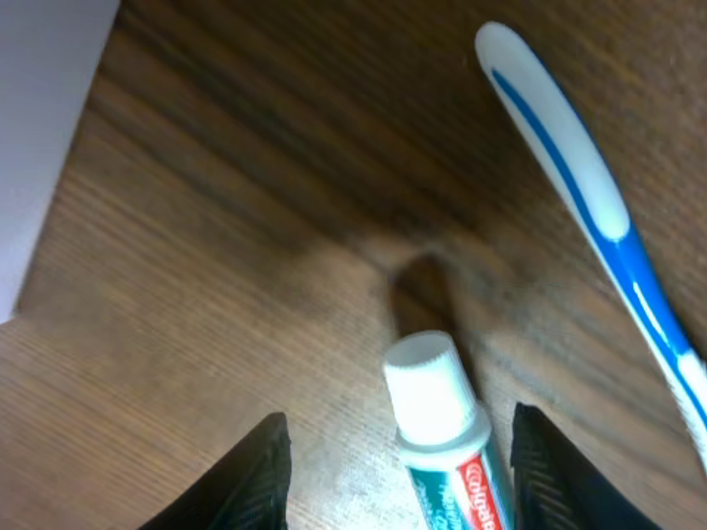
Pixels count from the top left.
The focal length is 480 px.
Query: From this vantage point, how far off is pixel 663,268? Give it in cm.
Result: 10.6 cm
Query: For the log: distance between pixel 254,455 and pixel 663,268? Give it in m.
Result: 0.097 m
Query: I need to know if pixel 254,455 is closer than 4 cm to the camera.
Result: no
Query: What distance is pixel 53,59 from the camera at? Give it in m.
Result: 0.097 m
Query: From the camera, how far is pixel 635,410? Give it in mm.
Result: 115 mm
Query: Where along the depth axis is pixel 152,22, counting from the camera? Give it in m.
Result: 0.104 m
